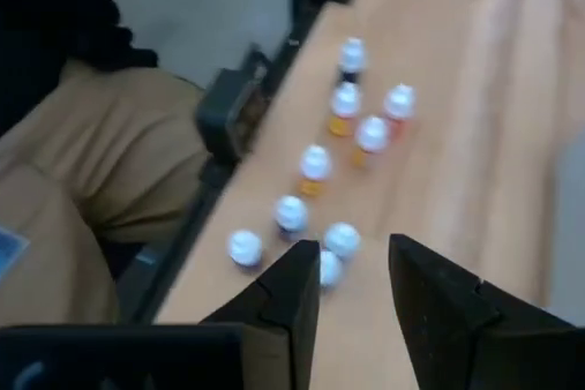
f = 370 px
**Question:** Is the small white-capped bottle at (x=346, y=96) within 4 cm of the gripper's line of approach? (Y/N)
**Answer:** Y

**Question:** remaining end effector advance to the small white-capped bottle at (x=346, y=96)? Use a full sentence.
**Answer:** The approach depth from the fingertips to the small white-capped bottle at (x=346, y=96) is about 169 mm.

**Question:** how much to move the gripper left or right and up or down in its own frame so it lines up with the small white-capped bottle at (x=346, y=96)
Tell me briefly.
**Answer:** It's 8 mm right and 21 mm up.

